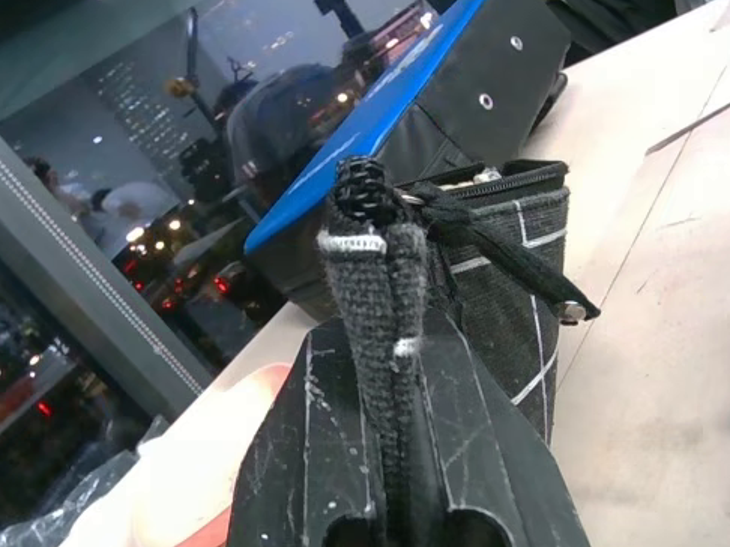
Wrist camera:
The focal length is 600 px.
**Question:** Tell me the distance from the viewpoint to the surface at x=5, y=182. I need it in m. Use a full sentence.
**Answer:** Measured from the camera, the surface at x=5, y=182 is 0.723 m away.

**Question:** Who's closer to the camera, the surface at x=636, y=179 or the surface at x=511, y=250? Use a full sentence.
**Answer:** Out of the surface at x=636, y=179 and the surface at x=511, y=250, closest to the camera is the surface at x=511, y=250.

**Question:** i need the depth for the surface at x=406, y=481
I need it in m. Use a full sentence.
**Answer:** The surface at x=406, y=481 lies at roughly 0.065 m from the camera.

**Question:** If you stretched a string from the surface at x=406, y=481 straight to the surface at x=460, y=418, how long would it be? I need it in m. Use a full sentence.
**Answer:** The estimated distance from the surface at x=460, y=418 to the surface at x=406, y=481 is 0.009 m.

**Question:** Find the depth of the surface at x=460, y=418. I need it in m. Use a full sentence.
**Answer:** The surface at x=460, y=418 has a depth from the camera of 0.064 m.

